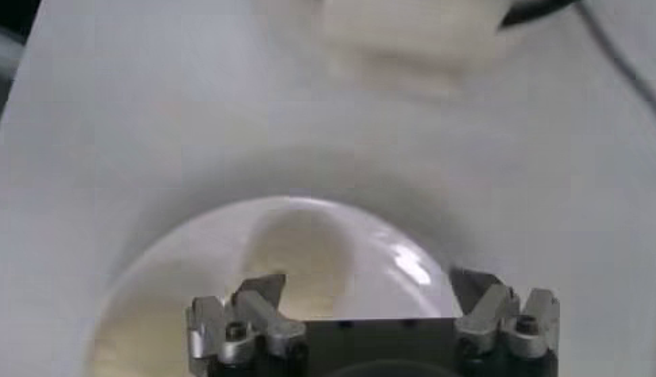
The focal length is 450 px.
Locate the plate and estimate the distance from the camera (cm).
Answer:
(199, 245), 35.4 cm

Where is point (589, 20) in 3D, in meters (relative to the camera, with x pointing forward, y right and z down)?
(0.402, 0.247, -0.159)

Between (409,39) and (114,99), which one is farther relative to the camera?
(114,99)

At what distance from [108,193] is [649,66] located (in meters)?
0.50

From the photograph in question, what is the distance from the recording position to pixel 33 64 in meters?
0.39

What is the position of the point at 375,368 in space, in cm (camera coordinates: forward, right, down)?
(13.6, 1.5, 5.5)

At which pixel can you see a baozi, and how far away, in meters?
(299, 257), 0.363 meters

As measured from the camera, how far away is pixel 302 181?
1.250ft

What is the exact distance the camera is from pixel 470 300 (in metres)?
0.19

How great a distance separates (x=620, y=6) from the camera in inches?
15.93

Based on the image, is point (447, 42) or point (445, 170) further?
point (445, 170)

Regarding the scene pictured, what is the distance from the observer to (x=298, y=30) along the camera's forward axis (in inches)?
15.55

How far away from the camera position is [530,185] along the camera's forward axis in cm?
38.4

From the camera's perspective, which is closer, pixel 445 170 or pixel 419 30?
pixel 419 30

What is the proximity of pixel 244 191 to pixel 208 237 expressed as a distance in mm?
49

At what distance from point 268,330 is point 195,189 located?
24.6 cm

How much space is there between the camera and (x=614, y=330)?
37.1 cm

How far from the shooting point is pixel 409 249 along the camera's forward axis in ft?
1.15
